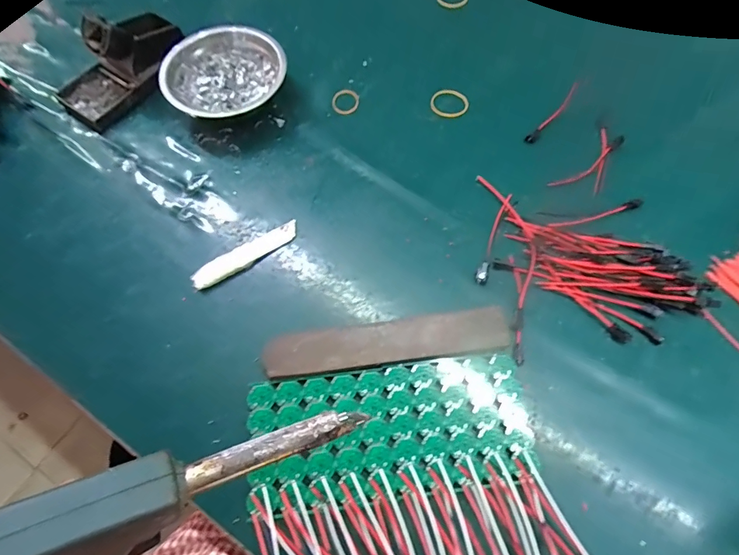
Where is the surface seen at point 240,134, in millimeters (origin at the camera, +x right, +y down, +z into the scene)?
(-139, -154, 441)

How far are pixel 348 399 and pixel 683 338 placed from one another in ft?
0.951

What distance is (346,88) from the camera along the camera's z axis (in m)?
0.461

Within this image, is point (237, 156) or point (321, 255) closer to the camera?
point (321, 255)

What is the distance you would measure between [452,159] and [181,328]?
31.4 centimetres

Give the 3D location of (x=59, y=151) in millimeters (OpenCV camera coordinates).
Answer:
(-348, -141, 460)

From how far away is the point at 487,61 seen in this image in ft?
1.536

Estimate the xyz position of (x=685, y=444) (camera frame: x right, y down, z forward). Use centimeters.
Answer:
(24.6, 13.0, 31.9)

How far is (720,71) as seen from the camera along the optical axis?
0.477 m

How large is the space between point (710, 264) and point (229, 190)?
18.37 inches

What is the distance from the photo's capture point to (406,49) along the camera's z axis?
1.604ft

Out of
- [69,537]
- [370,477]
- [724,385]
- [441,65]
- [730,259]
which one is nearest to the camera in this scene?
[69,537]

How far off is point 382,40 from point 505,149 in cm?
21.3

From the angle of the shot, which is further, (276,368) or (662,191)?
(662,191)

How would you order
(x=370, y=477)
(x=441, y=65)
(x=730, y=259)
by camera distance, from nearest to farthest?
1. (x=370, y=477)
2. (x=730, y=259)
3. (x=441, y=65)

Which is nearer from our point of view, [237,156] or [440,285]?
[440,285]

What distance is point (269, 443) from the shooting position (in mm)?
214

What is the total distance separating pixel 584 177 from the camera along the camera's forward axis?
414 mm

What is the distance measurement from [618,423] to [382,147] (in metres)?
0.329

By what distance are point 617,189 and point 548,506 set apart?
30.0cm

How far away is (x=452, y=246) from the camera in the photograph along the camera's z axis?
15.22 inches

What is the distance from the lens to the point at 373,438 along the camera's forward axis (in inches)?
12.45

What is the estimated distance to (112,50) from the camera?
41.5cm
